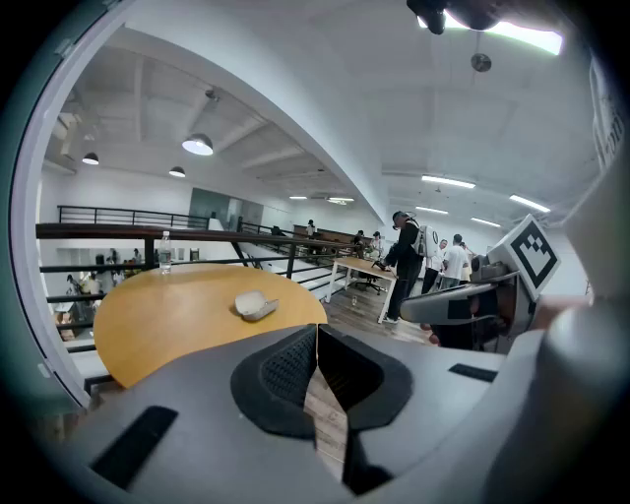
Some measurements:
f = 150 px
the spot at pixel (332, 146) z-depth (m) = 1.72
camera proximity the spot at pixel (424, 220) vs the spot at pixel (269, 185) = spot at pixel (424, 220)
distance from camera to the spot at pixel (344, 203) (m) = 6.10
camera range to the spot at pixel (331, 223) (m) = 6.30
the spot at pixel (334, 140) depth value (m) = 1.72
